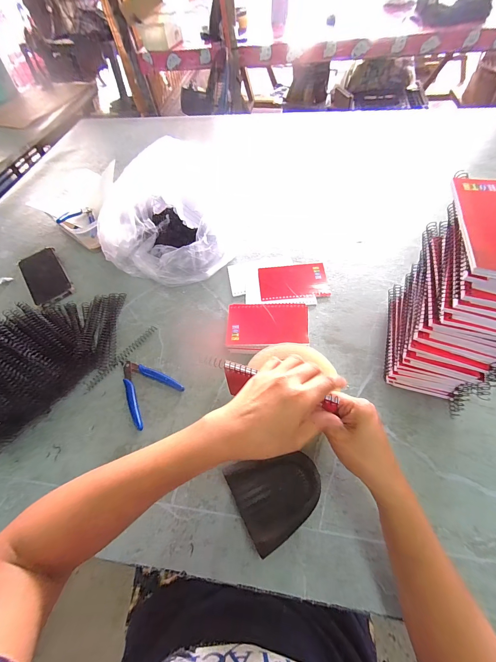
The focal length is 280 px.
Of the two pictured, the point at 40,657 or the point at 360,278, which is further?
the point at 40,657

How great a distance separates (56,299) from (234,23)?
175.3 cm

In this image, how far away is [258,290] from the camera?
536mm

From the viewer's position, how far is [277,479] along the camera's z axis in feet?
1.129

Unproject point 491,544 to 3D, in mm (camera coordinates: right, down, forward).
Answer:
(274, 241, 314)

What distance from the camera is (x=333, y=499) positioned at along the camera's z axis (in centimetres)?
35.0

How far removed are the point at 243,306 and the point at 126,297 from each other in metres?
0.250

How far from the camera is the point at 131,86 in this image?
6.386 feet

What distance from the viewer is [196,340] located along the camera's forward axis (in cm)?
49.2

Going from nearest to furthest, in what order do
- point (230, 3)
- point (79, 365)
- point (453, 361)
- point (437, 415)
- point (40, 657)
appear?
point (453, 361) → point (437, 415) → point (79, 365) → point (40, 657) → point (230, 3)

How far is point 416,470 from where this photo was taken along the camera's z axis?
14.00 inches

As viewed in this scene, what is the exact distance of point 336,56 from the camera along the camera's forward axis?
60.62 inches

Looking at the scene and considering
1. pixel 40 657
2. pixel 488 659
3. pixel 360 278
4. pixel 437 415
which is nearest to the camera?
pixel 488 659

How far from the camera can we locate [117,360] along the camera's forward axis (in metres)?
0.482

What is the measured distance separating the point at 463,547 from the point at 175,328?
492 mm

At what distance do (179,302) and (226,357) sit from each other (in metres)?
0.159

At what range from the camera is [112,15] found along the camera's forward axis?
1601mm

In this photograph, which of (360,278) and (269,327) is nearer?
(269,327)

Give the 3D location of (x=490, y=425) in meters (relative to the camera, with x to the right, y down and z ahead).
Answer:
(0.328, 0.128, 0.376)

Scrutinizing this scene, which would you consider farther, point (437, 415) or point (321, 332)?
point (321, 332)

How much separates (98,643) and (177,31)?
289.4 centimetres

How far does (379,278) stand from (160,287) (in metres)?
0.431

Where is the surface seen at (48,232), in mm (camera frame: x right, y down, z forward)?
(-519, -255, 722)
